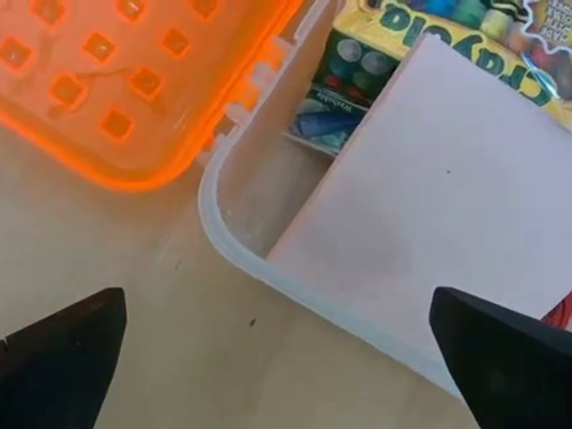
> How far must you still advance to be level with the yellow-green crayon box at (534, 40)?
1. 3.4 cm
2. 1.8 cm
1
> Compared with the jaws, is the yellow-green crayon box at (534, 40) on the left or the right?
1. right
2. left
1
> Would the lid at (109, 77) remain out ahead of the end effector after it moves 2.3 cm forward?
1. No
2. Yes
2
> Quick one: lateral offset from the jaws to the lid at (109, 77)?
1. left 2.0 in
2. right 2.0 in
1
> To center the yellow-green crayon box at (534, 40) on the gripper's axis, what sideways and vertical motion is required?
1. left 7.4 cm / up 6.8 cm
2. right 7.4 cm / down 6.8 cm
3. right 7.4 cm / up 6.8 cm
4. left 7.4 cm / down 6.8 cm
3
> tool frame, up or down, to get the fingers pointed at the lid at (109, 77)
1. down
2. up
2
